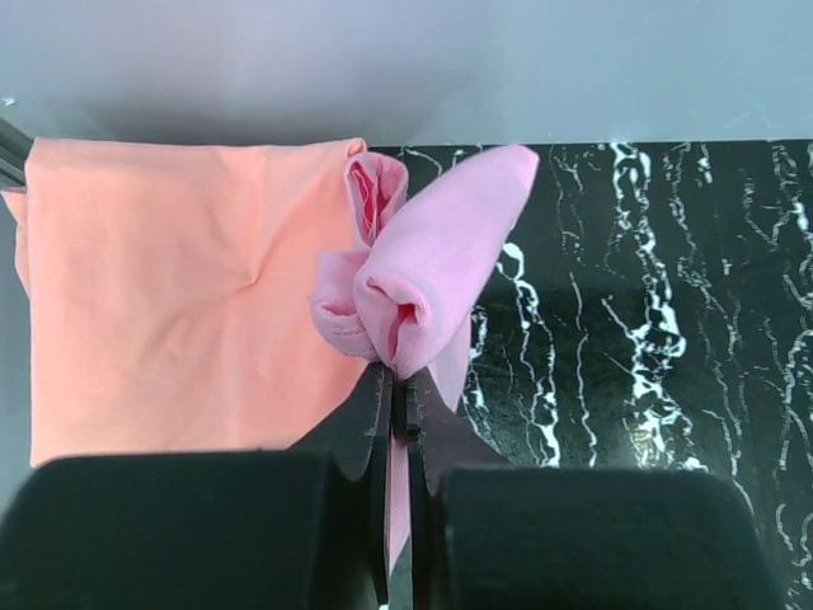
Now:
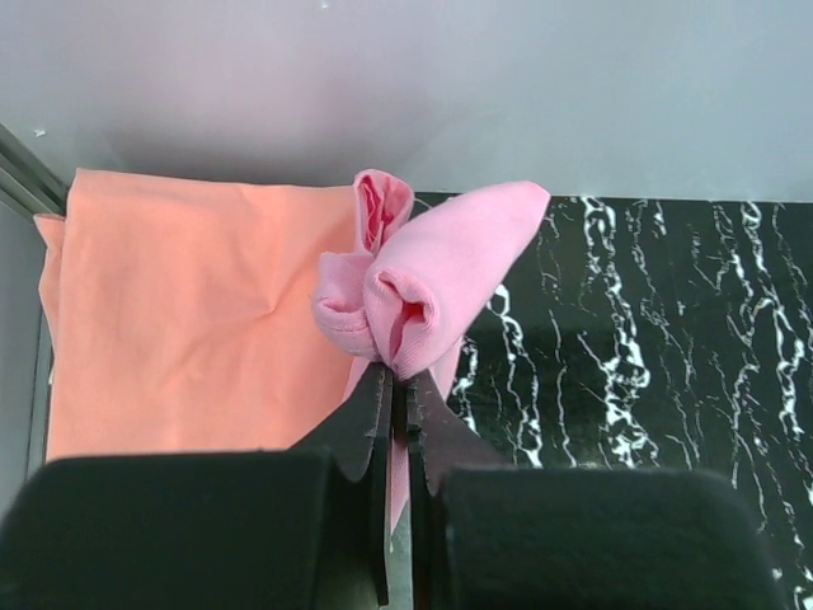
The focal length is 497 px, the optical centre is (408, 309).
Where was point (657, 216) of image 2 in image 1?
[701, 162]
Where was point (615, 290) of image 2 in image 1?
[648, 248]
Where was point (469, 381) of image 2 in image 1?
[477, 352]
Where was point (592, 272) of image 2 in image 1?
[621, 229]
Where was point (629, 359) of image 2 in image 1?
[662, 325]
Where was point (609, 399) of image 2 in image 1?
[636, 370]
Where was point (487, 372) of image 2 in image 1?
[497, 342]
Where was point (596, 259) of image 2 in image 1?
[626, 214]
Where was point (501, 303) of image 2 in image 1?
[514, 265]
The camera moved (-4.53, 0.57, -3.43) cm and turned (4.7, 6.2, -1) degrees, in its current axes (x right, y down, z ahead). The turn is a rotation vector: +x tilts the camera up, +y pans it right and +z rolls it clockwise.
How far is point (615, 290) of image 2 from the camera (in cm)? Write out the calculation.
Same point in image 1: (648, 248)
Lens distortion: small
Without the rotation = (648, 248) rotated by (-4.7, -6.2, 1) degrees = (584, 294)
Disparity in x = 584 - 615 = -31 px
Pixels from centre = 584 - 408 = 176 px
Depth = (focal length · move right - pixels from centre · move ahead) / disparity = (497 · (-4.53) - 176 · (-3.43)) / (-31) = (-2251.41 - (-603.68)) / (-31) = -1647.73 / (-31) = 53.2 cm
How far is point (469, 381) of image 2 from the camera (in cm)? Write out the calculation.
Same point in image 1: (477, 352)
Lens distortion: small
Without the rotation = (477, 352) rotated by (-4.7, -6.2, 1) degrees = (422, 394)
Disparity in x = 422 - 469 = -47 px
Pixels from centre = 422 - 408 = 14 px
Depth = (focal length · move right - pixels from centre · move ahead) / disparity = (497 · (-4.53) - 14 · (-3.43)) / (-47) = (-2251.41 - (-48.02)) / (-47) = -2203.39 / (-47) = 46.9 cm
